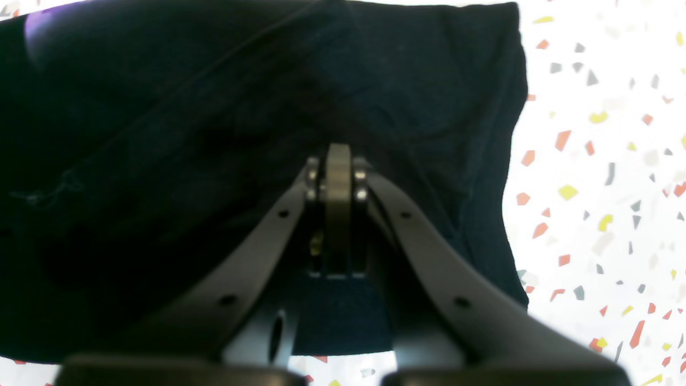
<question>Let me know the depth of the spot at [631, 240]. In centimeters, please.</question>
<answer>19.7 centimeters</answer>
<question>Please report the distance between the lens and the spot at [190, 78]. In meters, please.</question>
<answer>0.138 meters</answer>
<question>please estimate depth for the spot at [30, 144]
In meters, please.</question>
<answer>0.132 meters</answer>
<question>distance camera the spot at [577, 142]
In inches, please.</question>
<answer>7.3 inches</answer>
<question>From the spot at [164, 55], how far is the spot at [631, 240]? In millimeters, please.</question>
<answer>295 millimeters</answer>
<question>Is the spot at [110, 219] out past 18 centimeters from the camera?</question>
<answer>No</answer>
